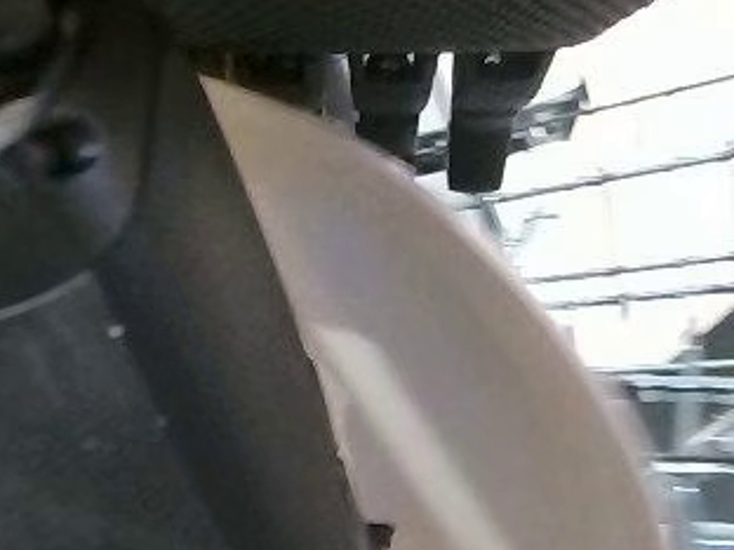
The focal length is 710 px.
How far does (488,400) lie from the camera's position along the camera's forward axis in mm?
130

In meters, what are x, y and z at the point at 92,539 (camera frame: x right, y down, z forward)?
(-0.026, 0.025, 0.064)

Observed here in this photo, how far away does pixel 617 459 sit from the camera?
0.410 ft

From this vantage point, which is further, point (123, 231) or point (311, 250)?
point (311, 250)

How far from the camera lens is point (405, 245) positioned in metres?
0.120

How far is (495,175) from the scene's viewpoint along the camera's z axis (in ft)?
0.458

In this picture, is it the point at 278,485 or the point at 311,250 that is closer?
the point at 278,485

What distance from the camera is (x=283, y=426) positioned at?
71mm

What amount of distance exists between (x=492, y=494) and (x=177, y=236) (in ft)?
0.330

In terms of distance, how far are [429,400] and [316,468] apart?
6.2cm

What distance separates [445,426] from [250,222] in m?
0.083

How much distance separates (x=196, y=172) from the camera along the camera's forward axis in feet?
0.190

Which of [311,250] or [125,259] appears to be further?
[311,250]

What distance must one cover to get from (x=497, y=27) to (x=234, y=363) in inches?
1.97

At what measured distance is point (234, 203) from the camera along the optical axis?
6.3 cm

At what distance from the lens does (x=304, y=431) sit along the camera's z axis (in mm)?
75

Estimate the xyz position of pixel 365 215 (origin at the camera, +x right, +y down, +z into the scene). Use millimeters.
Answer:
(-1, -10, 118)
